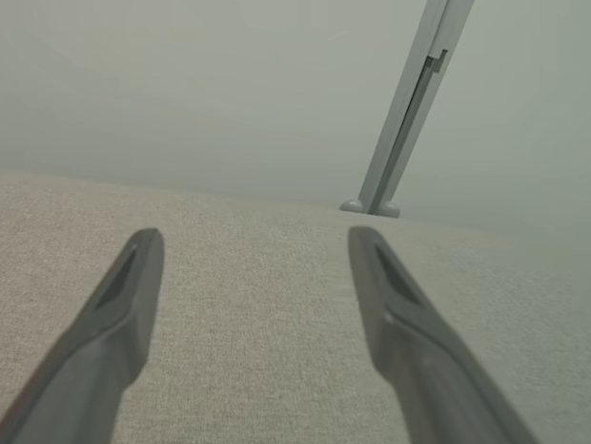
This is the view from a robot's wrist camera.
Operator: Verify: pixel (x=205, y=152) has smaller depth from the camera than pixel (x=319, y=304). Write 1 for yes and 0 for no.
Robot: 0
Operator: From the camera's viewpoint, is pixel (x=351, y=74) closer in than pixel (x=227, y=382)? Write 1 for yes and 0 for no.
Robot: 0
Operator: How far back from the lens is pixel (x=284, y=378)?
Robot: 26.8 cm
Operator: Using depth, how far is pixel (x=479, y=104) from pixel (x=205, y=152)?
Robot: 44.5 cm
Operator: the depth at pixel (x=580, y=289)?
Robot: 46.3 cm
